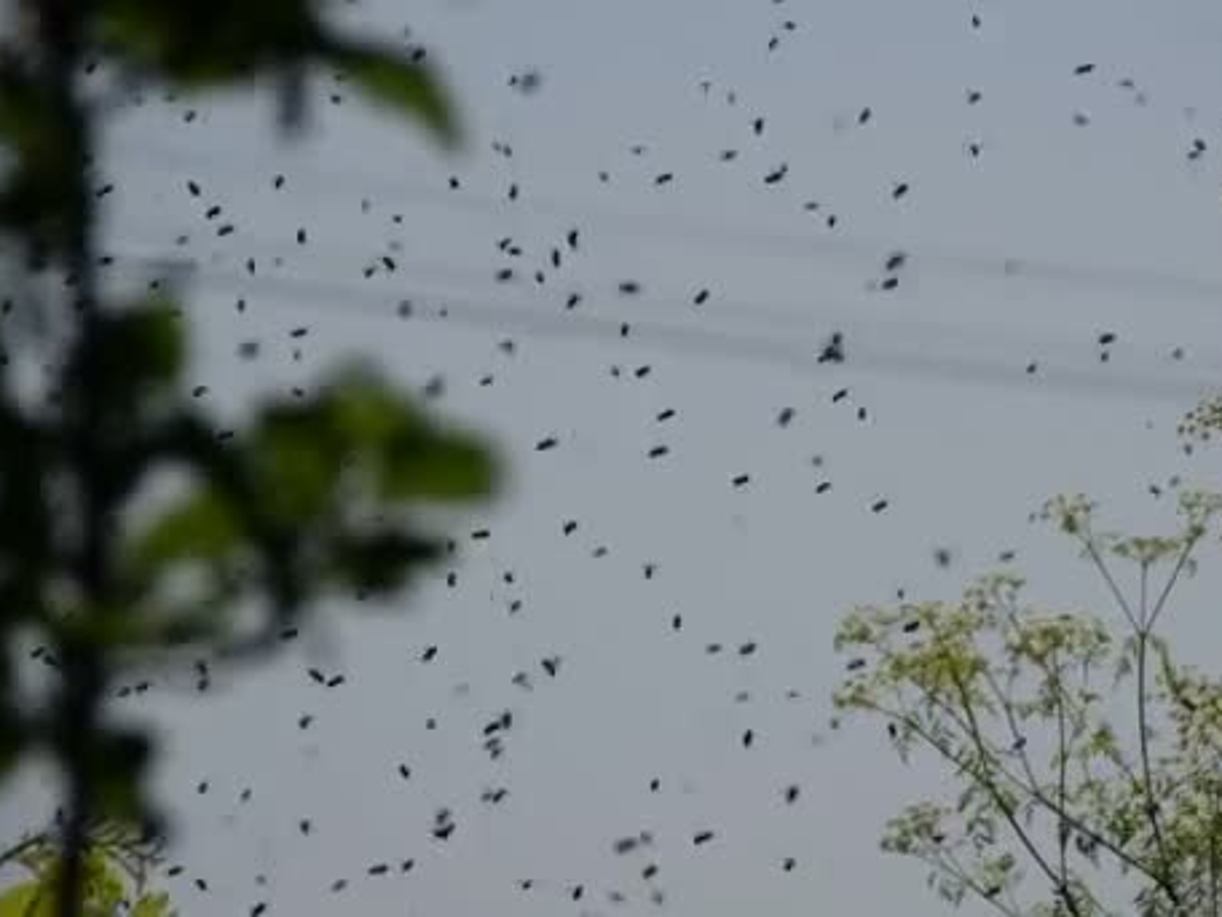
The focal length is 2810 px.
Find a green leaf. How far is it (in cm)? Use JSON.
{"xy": [397, 87], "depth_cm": 73.4}
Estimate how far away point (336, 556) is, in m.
0.709
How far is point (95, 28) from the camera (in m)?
0.713
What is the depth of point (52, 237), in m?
0.697
